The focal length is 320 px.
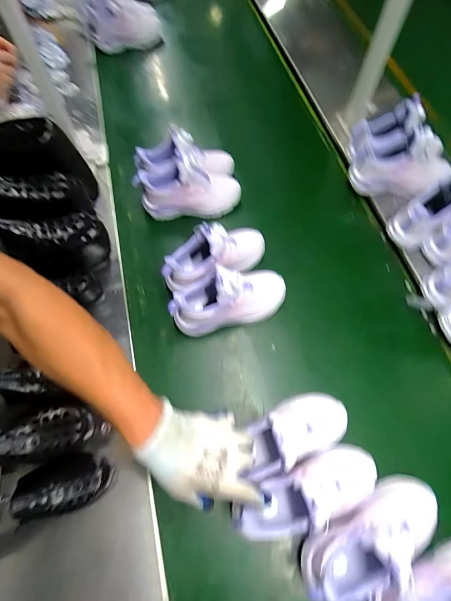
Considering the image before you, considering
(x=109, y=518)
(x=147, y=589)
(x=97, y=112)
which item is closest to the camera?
(x=147, y=589)

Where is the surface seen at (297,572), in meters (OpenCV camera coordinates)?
(0.104, 0.393, 0.465)

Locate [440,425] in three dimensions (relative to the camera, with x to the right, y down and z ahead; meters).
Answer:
(0.382, 0.223, 0.572)

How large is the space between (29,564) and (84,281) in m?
0.428

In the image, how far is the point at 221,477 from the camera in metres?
0.363

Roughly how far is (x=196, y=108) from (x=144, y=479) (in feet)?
4.360

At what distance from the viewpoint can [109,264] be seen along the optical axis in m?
0.686

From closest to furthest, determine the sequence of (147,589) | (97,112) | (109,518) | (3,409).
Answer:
(147,589) < (109,518) < (3,409) < (97,112)

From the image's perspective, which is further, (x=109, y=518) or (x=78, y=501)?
(x=109, y=518)

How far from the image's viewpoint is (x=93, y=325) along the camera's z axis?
0.353 m

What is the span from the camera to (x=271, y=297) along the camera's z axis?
621mm

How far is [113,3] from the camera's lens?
1.011 m

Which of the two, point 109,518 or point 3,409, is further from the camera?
point 3,409

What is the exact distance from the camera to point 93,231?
1.872 ft

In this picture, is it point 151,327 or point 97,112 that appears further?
point 97,112

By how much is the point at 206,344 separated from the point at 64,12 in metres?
1.300

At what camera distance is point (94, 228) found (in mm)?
575

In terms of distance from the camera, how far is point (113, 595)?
1.457 ft

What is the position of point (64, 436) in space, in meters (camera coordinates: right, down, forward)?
(-0.222, 0.187, 0.444)

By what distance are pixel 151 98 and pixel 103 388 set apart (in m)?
1.055

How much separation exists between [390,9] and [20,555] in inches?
41.60

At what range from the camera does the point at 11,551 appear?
0.465 m

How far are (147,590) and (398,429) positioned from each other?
1.590 feet
